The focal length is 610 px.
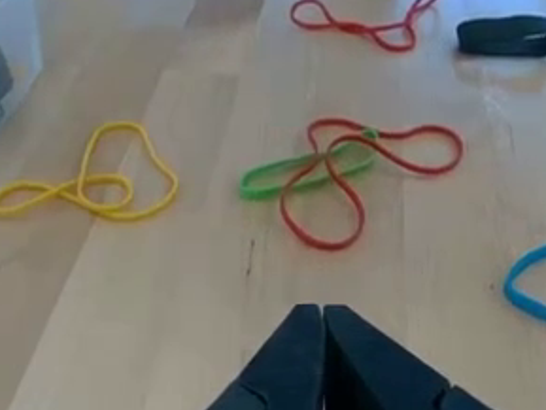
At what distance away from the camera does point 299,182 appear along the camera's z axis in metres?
0.298

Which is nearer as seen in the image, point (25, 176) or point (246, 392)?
point (246, 392)

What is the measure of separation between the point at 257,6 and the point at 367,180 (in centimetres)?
18.9

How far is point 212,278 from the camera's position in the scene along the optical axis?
0.828ft

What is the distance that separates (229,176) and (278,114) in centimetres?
5.9

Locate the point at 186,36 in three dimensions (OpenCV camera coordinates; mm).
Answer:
(-57, -108, 397)

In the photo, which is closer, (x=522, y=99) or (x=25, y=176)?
(x=25, y=176)

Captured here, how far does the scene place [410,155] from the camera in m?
0.318

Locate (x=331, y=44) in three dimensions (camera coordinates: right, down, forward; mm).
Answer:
(37, -102, 397)

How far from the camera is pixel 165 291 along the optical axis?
24.6 centimetres

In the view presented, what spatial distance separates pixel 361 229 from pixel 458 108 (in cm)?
11.8

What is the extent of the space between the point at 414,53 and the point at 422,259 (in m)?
0.175

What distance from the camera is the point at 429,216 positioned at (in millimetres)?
285

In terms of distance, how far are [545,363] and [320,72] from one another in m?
0.211

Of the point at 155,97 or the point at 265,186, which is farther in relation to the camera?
the point at 155,97

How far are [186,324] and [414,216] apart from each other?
11.8cm

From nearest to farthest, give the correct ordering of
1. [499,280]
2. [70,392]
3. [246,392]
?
[246,392] < [70,392] < [499,280]

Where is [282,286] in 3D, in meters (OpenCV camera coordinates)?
(0.004, 0.033, 0.252)

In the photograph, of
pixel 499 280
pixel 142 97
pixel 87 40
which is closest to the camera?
pixel 499 280

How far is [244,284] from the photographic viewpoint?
0.251 metres

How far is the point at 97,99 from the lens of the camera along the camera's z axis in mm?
343

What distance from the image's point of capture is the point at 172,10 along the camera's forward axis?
0.422m

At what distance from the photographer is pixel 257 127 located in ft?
1.082
